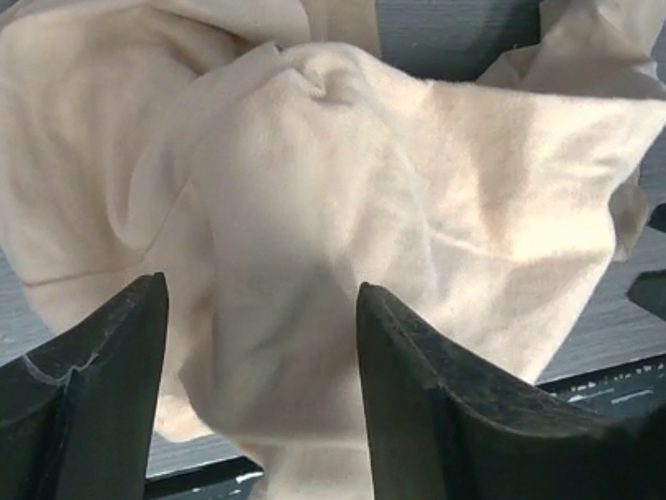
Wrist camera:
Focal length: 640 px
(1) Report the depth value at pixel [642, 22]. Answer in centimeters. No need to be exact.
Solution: 32 centimeters.
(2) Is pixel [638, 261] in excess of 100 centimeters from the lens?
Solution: No.
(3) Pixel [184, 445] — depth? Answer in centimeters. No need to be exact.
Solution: 31 centimeters.
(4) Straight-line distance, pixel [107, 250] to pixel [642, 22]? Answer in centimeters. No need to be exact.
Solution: 28 centimeters.
